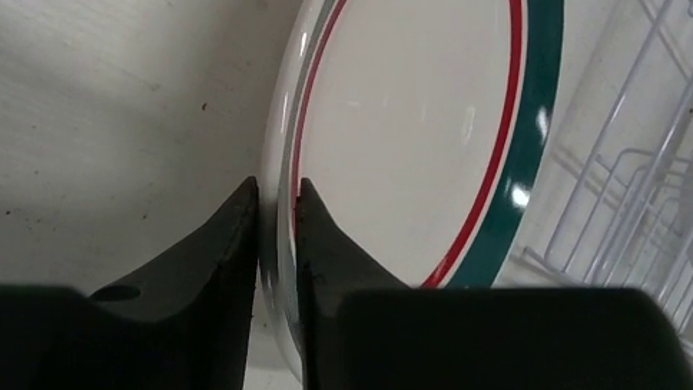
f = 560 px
Rotating the image by a full turn, which half holds the rack @ (687, 138), right or left? Format: JSON
=> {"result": "right"}
Which way does the rack @ (687, 138) travel if it's shoved inward, toward the photo's middle, left or right? Format: JSON
=> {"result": "left"}
